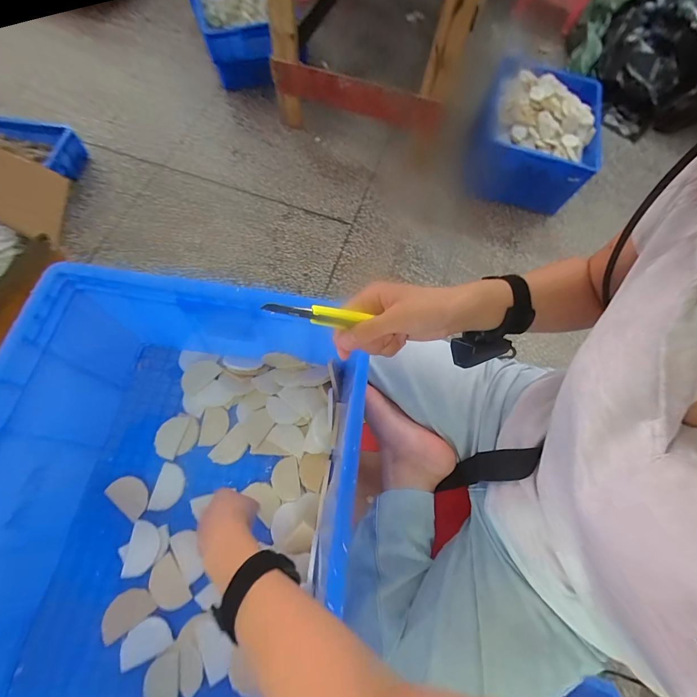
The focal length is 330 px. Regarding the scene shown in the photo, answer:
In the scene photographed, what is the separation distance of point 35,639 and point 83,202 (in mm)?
1240

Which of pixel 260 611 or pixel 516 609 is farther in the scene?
pixel 516 609

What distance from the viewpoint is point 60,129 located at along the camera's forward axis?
3.332 feet

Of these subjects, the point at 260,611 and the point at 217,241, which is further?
the point at 217,241

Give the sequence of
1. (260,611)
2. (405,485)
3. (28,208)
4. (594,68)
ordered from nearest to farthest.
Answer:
(260,611) < (405,485) < (28,208) < (594,68)

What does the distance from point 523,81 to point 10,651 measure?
6.367 ft

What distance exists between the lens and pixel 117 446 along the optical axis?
0.539 m

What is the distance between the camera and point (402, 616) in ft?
1.280

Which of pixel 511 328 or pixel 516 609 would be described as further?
pixel 516 609

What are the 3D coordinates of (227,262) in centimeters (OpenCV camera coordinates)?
(-41.9, -29.7, 113.0)

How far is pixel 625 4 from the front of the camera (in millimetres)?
1436

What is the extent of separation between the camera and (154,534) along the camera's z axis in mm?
494

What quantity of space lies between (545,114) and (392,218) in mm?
622

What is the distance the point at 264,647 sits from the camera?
222 millimetres

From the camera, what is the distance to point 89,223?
3.600ft

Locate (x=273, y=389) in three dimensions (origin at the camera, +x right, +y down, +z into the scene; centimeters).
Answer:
(-12.9, 6.9, 56.8)

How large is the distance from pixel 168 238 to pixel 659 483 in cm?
129.7

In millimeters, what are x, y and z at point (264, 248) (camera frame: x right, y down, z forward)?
(-298, -355, 1155)

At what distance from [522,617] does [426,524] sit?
0.131 m

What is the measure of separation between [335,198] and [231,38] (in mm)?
569

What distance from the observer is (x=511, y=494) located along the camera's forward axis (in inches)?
13.72

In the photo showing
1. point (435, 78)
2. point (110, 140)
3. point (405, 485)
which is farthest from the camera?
point (110, 140)

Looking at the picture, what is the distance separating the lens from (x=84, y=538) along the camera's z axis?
0.498m
